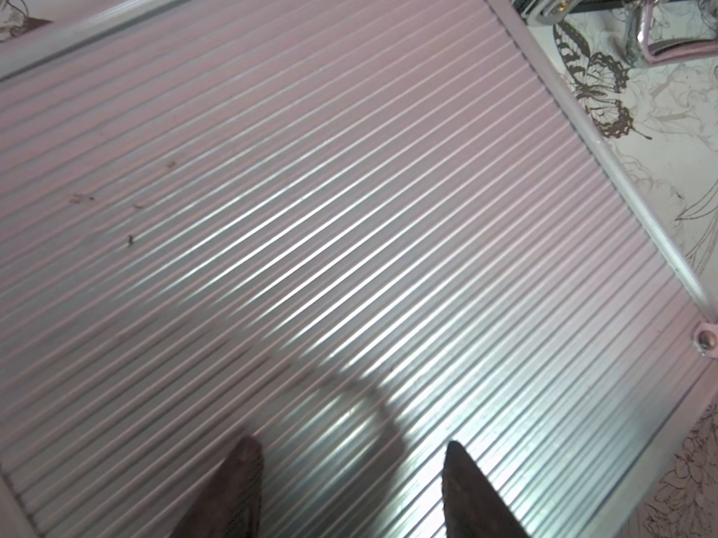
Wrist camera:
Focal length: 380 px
Of pixel (x=512, y=28) and pixel (x=12, y=105), the camera is farther from pixel (x=512, y=28).
From the viewpoint of this photo, pixel (x=385, y=12) is 14.6 centimeters away.
Looking at pixel (x=314, y=252) and pixel (x=459, y=122), the one further back is pixel (x=459, y=122).
